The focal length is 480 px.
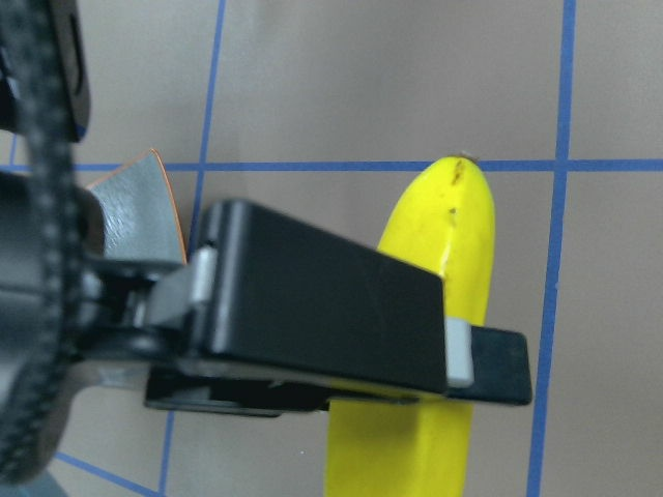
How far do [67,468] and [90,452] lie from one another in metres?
0.050

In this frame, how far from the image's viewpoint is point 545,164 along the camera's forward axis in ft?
1.367

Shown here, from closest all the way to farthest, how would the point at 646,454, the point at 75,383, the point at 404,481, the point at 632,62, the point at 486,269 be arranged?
the point at 75,383 → the point at 404,481 → the point at 486,269 → the point at 646,454 → the point at 632,62

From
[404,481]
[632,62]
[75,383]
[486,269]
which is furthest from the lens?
[632,62]

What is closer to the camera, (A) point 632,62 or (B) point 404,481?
(B) point 404,481

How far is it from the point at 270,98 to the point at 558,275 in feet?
1.184

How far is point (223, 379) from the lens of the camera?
113mm

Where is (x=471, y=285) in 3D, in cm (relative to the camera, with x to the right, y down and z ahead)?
(4.4, 1.2, 14.9)

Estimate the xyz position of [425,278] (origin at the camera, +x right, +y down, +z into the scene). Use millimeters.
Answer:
(20, 7, 105)

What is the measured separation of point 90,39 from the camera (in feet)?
2.337

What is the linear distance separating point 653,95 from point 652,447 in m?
0.278

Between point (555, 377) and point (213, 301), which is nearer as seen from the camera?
point (213, 301)

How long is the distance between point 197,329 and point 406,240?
103 millimetres

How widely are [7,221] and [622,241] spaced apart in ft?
1.371

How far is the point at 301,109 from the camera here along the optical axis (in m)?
0.534

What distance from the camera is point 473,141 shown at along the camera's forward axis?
446 mm

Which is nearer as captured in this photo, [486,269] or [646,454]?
[486,269]

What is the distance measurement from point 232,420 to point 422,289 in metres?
0.487

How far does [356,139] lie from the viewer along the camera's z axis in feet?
1.640

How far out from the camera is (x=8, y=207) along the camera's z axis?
0.302 ft

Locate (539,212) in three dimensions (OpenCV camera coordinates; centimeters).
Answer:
(18.0, -3.0, 41.5)

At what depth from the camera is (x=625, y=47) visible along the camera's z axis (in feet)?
1.304

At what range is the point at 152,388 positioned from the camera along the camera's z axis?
11.5 cm
